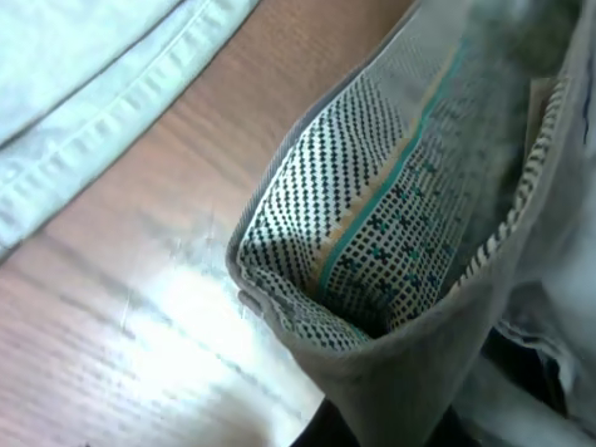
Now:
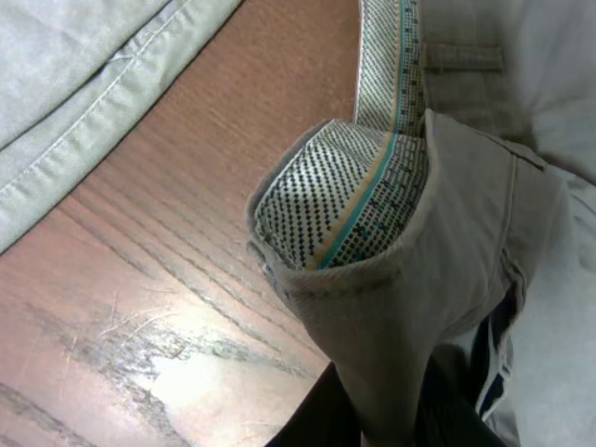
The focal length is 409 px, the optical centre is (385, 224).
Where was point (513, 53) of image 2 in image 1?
out of view
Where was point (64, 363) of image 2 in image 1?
[170, 265]
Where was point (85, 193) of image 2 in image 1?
[183, 109]
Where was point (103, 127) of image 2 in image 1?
[200, 44]
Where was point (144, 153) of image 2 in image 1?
[236, 71]
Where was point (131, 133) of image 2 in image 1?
[222, 52]
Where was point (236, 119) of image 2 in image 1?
[318, 39]
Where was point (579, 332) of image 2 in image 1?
out of view
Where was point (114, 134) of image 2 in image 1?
[209, 51]
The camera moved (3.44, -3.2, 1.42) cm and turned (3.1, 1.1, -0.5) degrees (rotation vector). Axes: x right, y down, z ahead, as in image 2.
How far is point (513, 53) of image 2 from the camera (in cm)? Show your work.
Same point in image 1: out of view, so can't triangulate
Depth ≈ 22.4 cm
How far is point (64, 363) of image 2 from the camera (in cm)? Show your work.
Same point in image 1: (170, 265)
Lens distortion: small
With the camera's turn undone = (170, 265) rotated by (-3.1, -1.1, 0.5) degrees = (158, 286)
Disparity in x = 158 - 64 = 94 px
Pixels from centre = 158 - 385 = -227 px
Depth = (focal length · move right - pixels from centre · move ahead) / disparity = (409 · 3.44 - (-227) · 1.42) / 94 = (1406.96 - (-322.34)) / 94 = 1729.3 / 94 = 18.4 cm
